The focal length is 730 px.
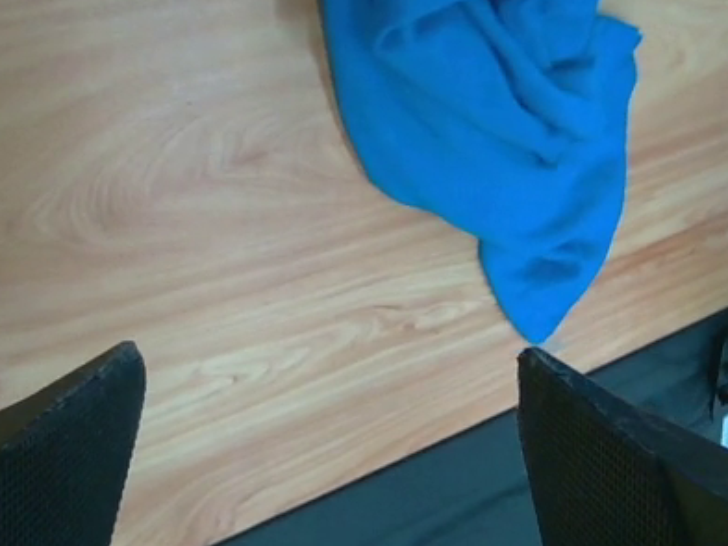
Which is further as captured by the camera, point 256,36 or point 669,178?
point 669,178

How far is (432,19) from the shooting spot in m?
0.231

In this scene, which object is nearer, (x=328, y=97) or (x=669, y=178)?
(x=328, y=97)

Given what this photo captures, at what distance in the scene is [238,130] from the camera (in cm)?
26.3

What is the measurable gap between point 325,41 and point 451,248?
0.116m

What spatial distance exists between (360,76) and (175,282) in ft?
0.338

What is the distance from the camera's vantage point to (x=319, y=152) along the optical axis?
0.284 metres

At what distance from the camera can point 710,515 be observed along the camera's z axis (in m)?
0.074

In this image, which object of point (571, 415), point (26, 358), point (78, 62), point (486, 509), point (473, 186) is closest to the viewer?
point (571, 415)

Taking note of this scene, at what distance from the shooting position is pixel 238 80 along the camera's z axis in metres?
0.256

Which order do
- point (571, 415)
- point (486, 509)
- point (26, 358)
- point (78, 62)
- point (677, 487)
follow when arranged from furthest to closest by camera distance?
1. point (486, 509)
2. point (26, 358)
3. point (78, 62)
4. point (571, 415)
5. point (677, 487)

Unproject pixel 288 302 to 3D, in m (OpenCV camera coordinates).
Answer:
(-0.032, 0.012, 0.300)

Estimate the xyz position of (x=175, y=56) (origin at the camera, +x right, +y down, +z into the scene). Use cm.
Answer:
(-6.4, -7.4, 24.2)

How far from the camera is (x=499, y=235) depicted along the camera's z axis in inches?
12.73

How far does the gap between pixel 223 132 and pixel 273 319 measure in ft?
0.268

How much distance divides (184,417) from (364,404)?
0.089 meters

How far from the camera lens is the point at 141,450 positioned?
28.8 centimetres

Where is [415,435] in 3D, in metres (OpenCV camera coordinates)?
(0.026, 0.082, 0.369)

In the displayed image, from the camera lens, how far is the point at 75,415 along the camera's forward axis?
10.6 cm

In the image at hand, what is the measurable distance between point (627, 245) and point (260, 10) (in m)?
0.249

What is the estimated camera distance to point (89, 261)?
0.251 m

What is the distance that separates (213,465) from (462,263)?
145 millimetres
